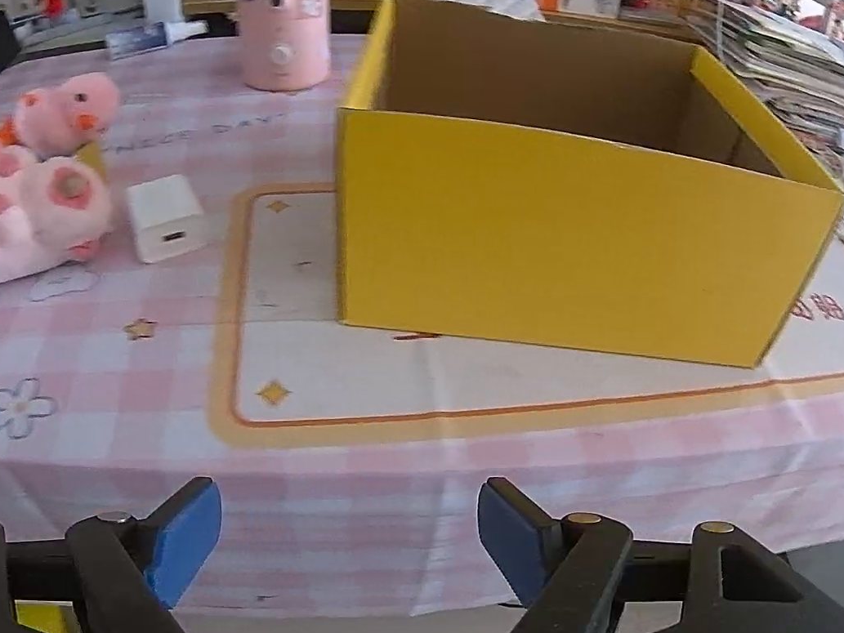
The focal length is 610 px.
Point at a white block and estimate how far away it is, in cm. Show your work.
Position in the image: (165, 212)
Endpoints: (132, 226), (202, 209)
Span in pixels = √((202 - 132)² + (226 - 209)²) = 72 px
Physical span ≈ 4.1 cm
Distance = focal length · physical span / span in pixels = 610 · 4.1 / 72 = 34.7 cm
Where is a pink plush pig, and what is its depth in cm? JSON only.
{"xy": [15, 216], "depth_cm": 29.3}
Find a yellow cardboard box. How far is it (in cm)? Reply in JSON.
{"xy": [538, 183], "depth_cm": 23.2}
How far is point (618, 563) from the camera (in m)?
0.077
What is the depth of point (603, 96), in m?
0.391
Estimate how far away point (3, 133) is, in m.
0.354
